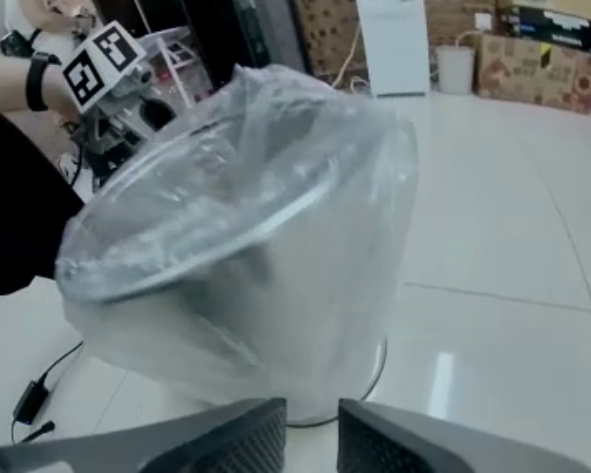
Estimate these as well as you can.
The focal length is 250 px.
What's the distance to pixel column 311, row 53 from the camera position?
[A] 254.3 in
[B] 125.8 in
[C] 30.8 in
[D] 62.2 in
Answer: D
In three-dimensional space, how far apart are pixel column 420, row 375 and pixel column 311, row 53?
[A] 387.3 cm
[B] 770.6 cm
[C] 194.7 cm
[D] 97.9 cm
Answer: C
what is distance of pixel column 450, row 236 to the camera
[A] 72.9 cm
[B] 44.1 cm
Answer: B
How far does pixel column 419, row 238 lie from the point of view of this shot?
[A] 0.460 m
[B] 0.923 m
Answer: A
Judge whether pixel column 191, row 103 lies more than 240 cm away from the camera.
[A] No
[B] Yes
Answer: A
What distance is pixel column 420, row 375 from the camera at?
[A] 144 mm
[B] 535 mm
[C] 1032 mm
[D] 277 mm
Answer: D
